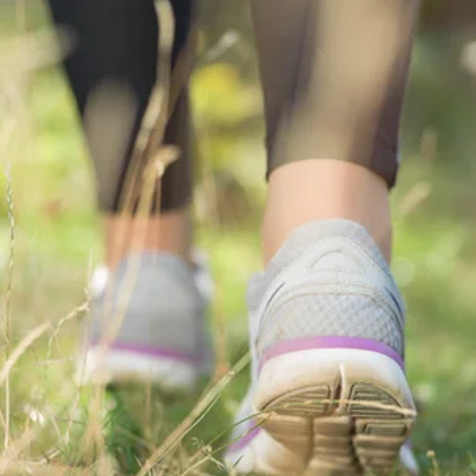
**Measure the width of the mesh shoe upper at <327, 291> from the image.
Options: 7.2 cm | 3.8 cm | 13.7 cm**
7.2 cm

**The rubber outsole — depth?
Options: 182.9 cm | 401.9 cm | 83.3 cm**
83.3 cm

**Between the mesh shoe upper at <327, 291> and the gray sneaker at <324, 362>, what's the distance?
Options: 1.0 cm | 8.3 cm | 4.1 cm | 2.0 cm**
4.1 cm

